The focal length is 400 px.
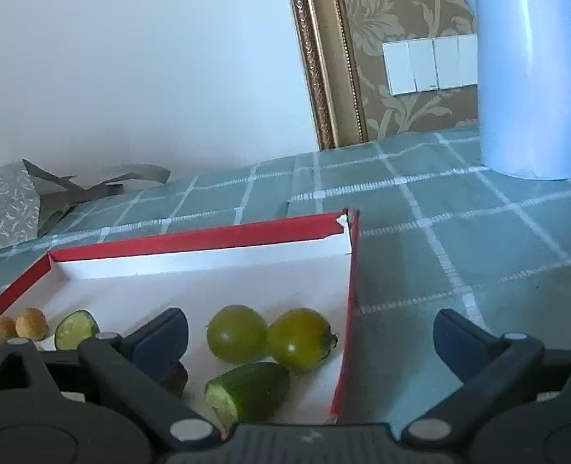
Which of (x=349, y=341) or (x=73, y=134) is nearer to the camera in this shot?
(x=349, y=341)

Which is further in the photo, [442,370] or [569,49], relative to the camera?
[569,49]

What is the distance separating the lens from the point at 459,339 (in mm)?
107

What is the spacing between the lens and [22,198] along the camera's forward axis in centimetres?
50.1

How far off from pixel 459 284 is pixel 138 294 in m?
0.253

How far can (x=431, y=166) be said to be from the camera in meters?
0.452

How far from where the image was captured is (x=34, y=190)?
1.649ft

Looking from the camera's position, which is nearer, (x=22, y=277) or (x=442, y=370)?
(x=442, y=370)

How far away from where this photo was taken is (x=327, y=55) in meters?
0.604

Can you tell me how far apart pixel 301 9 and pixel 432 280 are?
49.2cm

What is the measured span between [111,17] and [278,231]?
639 millimetres

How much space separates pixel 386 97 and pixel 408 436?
2.134 ft

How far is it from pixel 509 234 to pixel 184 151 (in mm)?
637

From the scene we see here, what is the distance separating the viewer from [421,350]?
214 millimetres

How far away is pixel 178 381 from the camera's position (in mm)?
198

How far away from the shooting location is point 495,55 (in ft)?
1.199

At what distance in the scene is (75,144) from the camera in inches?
30.52

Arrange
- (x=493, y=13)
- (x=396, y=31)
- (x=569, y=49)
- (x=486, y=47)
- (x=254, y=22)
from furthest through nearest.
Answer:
(x=254, y=22), (x=396, y=31), (x=486, y=47), (x=493, y=13), (x=569, y=49)

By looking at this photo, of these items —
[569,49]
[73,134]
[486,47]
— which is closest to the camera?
[569,49]

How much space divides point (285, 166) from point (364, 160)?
4.64 inches

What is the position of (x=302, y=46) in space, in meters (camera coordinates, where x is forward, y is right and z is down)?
(0.597, 0.024, -0.293)

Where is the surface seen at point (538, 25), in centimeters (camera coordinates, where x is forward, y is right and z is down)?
(31.4, 25.3, -20.7)

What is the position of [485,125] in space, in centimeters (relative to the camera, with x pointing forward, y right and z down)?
(41.5, 22.7, -12.1)
